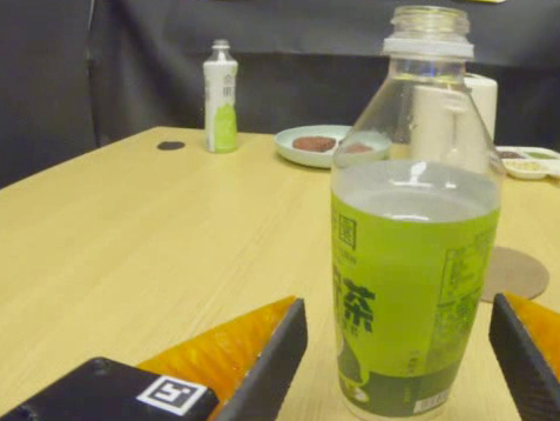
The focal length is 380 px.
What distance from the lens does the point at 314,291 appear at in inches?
10.96

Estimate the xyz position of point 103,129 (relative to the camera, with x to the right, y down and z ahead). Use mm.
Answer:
(-510, -222, 954)

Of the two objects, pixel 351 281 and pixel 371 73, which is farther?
pixel 371 73

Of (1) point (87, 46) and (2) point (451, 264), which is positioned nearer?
(2) point (451, 264)

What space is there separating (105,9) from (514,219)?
1.068 m

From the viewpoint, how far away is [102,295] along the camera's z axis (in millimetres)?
264

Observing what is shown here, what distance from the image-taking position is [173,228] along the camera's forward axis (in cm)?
37.9

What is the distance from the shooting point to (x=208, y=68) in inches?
23.28

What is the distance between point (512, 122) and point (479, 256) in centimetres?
77.2

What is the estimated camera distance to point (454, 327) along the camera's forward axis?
0.402 ft

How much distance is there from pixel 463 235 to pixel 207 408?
0.093m

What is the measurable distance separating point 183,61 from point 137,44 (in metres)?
0.156

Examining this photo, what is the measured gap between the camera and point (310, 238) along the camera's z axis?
35.9cm

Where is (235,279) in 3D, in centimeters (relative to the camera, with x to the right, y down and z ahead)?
(-3.8, 6.2, 29.5)

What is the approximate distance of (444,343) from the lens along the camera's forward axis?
0.125 meters

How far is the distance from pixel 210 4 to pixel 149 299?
0.802 metres

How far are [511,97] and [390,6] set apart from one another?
0.362 metres

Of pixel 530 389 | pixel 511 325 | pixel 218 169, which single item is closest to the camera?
pixel 530 389

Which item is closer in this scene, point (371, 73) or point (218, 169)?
point (218, 169)

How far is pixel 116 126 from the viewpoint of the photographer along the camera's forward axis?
0.946 meters

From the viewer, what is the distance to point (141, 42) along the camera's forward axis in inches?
32.74

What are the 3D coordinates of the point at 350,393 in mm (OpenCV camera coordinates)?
(25, 102, 161)

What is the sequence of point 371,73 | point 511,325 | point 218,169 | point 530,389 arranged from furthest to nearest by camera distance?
1. point 371,73
2. point 218,169
3. point 511,325
4. point 530,389
